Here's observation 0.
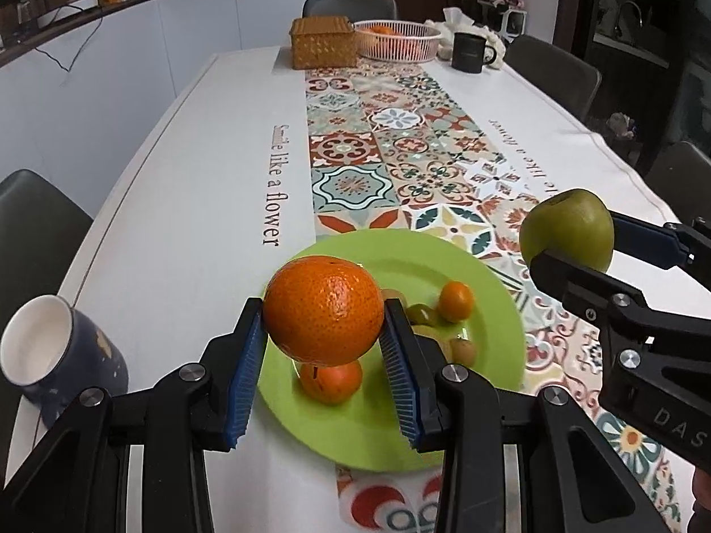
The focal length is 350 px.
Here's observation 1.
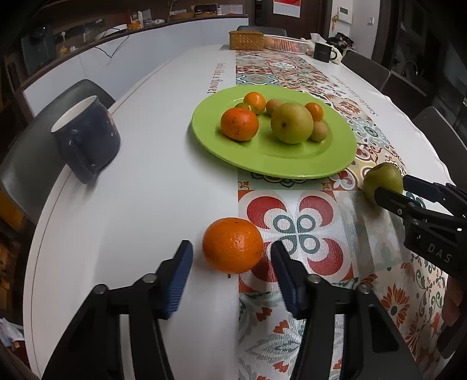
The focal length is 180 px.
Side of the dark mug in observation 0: right.
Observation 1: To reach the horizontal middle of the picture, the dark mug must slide right.
